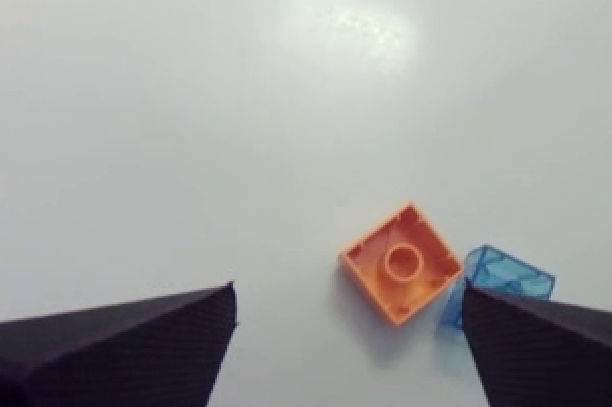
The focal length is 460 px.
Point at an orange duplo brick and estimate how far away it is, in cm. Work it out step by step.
Position in the image: (400, 262)
Edge pixels: (373, 229), (430, 300)
Apparent span = √((430 - 373)² + (300 - 229)²) = 91 px
Real span ≈ 3.2 cm
Distance from the camera = focal length · real span / apparent span = 460 · 3.2 / 91 = 16.2 cm
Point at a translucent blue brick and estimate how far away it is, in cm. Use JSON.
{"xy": [495, 272], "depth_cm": 15.8}
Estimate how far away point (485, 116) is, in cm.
19.7
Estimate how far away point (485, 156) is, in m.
0.191
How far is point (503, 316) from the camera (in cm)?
8.6
